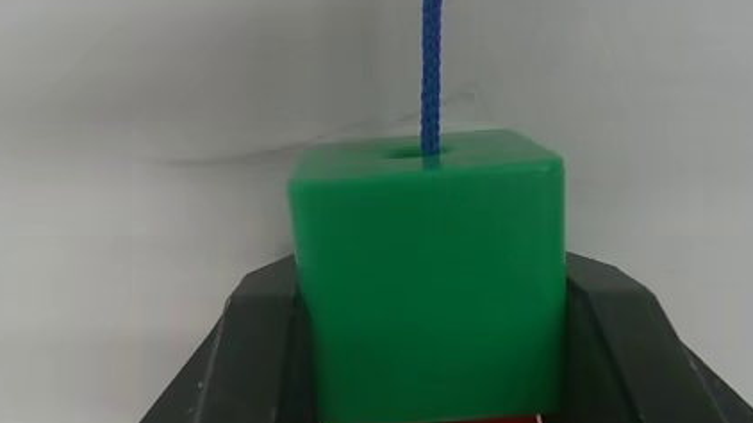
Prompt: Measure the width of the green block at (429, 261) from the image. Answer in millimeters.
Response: 28 millimeters

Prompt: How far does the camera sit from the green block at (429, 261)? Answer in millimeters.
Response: 74 millimeters

